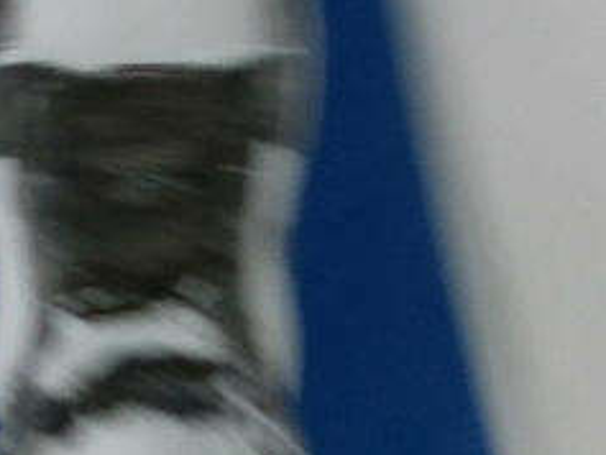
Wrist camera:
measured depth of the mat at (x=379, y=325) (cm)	23
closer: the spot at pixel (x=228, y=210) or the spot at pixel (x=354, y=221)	spot at pixel (x=228, y=210)
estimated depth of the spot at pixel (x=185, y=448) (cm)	16
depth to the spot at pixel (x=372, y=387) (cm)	23
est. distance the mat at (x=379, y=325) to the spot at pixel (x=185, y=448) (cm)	7
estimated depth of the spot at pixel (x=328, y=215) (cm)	22
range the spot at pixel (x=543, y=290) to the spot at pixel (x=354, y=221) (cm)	4
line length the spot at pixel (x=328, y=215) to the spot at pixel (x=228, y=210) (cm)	5
